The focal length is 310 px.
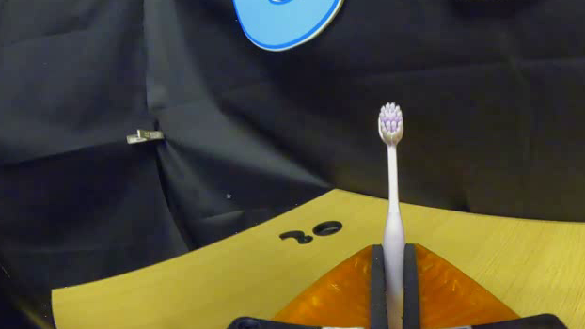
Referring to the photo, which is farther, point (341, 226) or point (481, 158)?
point (341, 226)

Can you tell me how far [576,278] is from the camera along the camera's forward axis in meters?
0.183

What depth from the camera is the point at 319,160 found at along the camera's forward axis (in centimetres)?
60.6

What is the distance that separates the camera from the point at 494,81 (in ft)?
0.814

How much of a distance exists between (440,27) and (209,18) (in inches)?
21.02

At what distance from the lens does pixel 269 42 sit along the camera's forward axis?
472 mm

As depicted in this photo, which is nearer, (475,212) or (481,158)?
(481,158)

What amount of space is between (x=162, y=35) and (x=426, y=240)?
2.783 ft

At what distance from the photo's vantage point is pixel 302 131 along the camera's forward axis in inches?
22.85

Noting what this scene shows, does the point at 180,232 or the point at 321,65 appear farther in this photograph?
the point at 180,232

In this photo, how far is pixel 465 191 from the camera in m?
0.381

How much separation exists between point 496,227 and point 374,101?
0.266 metres

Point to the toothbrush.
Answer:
[392,192]

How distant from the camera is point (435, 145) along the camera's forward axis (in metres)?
0.369

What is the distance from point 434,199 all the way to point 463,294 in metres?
0.390

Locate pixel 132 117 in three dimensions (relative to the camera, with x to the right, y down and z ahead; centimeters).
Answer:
(-49.0, -12.9, 80.6)

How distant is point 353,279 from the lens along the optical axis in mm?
114

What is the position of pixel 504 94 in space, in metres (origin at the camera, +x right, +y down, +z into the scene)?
(0.216, -0.078, 0.248)
